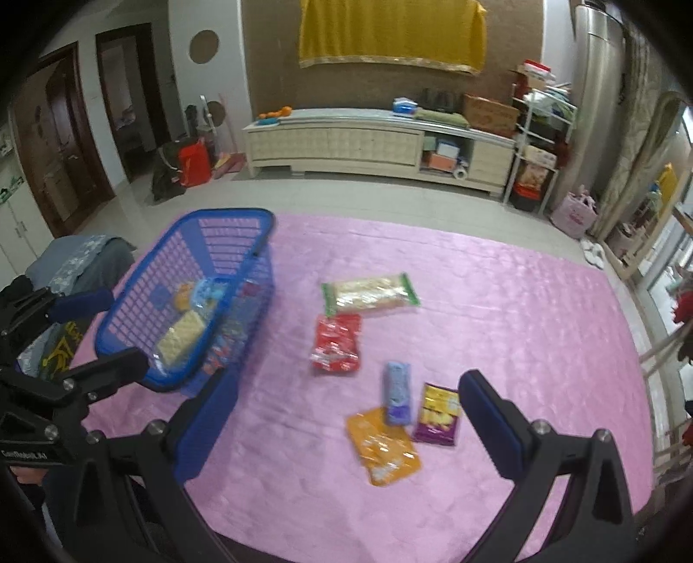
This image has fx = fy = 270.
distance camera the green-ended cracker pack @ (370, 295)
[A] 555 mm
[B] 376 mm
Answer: B
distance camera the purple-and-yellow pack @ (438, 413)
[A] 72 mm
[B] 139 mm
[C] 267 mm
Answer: C
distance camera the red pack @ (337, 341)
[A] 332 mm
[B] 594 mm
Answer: A
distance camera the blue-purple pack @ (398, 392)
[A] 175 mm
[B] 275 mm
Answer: B
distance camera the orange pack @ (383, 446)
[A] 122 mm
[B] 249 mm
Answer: B
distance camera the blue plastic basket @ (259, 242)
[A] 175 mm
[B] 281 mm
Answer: B
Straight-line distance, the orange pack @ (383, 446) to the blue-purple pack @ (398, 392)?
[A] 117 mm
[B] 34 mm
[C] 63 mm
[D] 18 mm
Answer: C
